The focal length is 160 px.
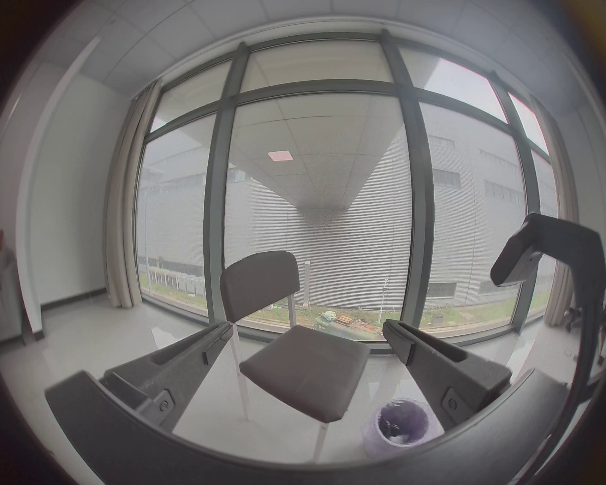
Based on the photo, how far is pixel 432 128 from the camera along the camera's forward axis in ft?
2.795

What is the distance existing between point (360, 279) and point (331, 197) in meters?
0.589

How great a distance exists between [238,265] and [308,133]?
104.3 cm

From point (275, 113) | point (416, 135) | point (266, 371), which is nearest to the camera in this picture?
point (266, 371)

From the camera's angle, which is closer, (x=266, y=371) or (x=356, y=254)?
(x=266, y=371)

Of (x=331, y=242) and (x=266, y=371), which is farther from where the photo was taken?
(x=331, y=242)

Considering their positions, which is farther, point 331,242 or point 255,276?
point 331,242

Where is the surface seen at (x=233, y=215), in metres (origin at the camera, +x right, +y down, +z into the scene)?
(-0.562, -0.213, 1.206)

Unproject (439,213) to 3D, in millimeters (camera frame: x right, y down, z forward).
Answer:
(927, -201, 921)

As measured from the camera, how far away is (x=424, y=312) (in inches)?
39.27

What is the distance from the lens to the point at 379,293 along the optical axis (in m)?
1.056

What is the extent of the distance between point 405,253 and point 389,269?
151 mm

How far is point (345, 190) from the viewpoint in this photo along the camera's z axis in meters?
1.028

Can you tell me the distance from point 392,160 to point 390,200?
0.936ft

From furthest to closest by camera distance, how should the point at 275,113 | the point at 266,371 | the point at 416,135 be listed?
the point at 275,113, the point at 416,135, the point at 266,371

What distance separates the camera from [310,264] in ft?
3.693

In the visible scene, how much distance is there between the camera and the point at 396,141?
930 mm

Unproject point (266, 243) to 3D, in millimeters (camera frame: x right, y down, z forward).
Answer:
(-280, 4, 1168)

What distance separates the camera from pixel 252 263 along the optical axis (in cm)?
54.1

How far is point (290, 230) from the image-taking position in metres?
1.131

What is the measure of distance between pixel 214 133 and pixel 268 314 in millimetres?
1526

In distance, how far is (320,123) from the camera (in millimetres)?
1011

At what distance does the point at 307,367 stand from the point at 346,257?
2.434 ft
